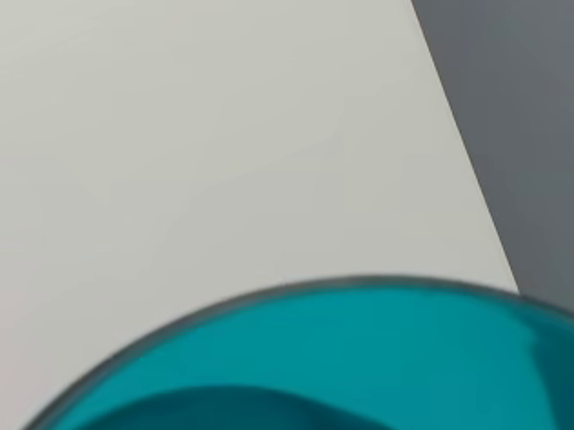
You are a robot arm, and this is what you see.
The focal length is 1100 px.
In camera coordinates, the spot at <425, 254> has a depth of 14 inches.
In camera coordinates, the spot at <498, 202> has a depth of 21 inches.
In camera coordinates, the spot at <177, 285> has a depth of 12 inches.
